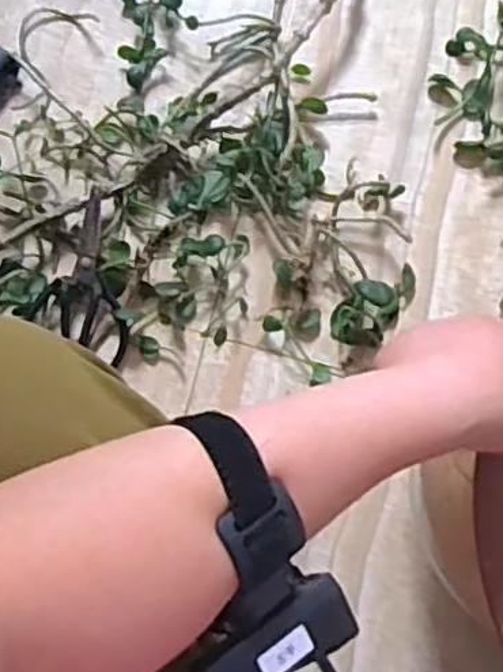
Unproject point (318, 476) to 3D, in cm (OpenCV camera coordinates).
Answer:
(2.8, 5.9, 35.0)

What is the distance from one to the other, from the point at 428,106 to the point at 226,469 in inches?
27.71

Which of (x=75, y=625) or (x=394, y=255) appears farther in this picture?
(x=394, y=255)

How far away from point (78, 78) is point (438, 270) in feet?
1.54

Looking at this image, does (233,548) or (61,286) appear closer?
(233,548)

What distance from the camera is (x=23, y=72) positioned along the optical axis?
2.949 ft

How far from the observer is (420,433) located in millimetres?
370

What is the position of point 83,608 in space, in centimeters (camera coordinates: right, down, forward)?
(-6.1, 9.7, 29.3)

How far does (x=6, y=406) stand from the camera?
0.35m

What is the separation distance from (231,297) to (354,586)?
32.4 centimetres

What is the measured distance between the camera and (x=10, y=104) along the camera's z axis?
89.7 cm

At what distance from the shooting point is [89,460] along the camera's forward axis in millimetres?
328

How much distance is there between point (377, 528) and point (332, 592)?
1.710 feet

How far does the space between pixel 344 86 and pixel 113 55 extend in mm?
277

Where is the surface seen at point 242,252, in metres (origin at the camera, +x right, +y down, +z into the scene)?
(-0.010, -0.094, 0.886)

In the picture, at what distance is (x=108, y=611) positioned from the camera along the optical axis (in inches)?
11.85

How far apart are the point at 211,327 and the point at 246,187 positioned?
6.27 inches

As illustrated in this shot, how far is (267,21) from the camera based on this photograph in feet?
3.02

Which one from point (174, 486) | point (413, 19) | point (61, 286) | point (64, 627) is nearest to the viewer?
point (64, 627)

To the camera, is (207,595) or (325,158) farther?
(325,158)

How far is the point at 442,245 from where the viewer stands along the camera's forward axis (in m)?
0.90

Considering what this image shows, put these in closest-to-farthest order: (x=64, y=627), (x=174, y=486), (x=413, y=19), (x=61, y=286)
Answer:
(x=64, y=627)
(x=174, y=486)
(x=61, y=286)
(x=413, y=19)

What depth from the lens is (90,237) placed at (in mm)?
856
